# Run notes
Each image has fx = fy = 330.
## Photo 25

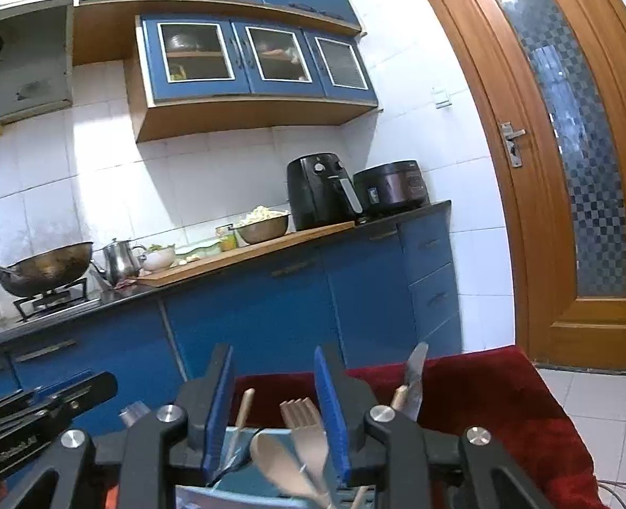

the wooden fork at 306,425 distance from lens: 0.20m
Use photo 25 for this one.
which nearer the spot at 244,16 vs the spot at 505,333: the spot at 244,16
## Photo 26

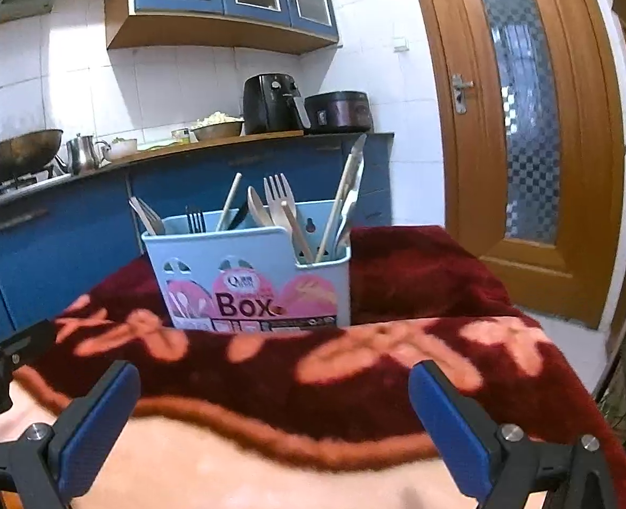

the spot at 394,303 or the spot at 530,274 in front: the spot at 394,303
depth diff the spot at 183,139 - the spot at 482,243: -0.19m
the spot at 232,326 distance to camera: 0.30m
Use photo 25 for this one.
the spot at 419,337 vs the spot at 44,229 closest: the spot at 44,229
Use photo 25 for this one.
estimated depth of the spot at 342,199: 1.22m
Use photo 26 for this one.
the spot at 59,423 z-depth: 0.06m
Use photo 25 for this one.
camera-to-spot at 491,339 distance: 1.35m
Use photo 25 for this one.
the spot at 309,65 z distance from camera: 1.24m
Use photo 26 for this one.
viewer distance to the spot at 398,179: 1.58m
